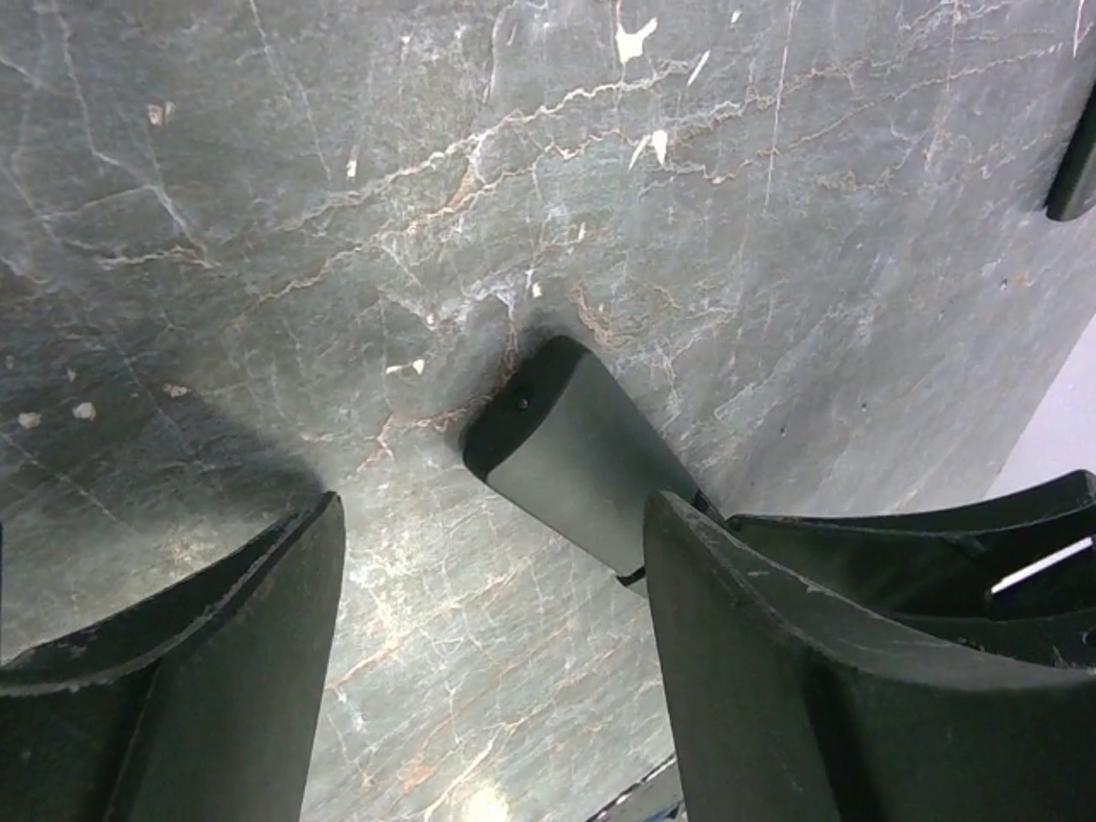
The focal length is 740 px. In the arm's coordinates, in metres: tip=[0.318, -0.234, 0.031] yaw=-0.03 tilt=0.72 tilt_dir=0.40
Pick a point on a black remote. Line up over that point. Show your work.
Black remote: pixel (1072, 201)
Going straight down, the gripper lands at: (430, 453)
Offset right in the image ≈ 0.352 m
Offset up in the image ≈ -0.013 m, after correcting for the viewing angle (in raw pixels, the point is above the landing spot)
Image right, in the arm's axes = (cos(yaw), sin(yaw)) = (cos(-0.03), sin(-0.03)) = (1.000, -0.030)
Image up, in the arm's axes = (-sin(yaw), cos(yaw)) = (0.030, 1.000)
Move = offset right * image right + offset up * image up = 0.352 * (1.000, -0.030) + (-0.013) * (0.030, 1.000) = (0.352, -0.024) m
New position = tip + move = (0.318, -0.234) + (0.352, -0.024) = (0.670, -0.258) m
Length of the move = sqrt(0.352^2 + (-0.024)^2) = 0.353 m
Lined up already (within 0.02 m)? 0.353 >= 0.02, so no
